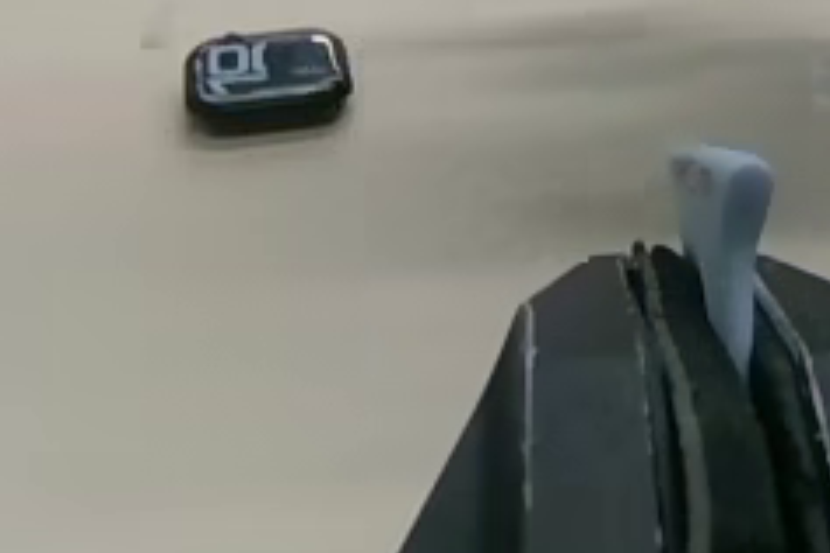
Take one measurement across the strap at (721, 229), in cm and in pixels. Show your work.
Real size ≈ 1.1 cm
Edge pixels: (721, 148), (721, 344)
Apparent size = 344 − 148 = 196 px
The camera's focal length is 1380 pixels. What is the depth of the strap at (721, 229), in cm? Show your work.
Distance = focal length × real size / apparent size = 1380 × 1.1 / 196 = 7.7 cm
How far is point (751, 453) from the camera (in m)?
0.071
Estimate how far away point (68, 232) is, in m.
0.304
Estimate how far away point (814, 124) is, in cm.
33.4
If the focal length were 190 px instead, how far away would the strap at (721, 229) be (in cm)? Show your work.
Distance = focal length × real size / apparent size = 190 × 1.1 / 196 = 1.1 cm
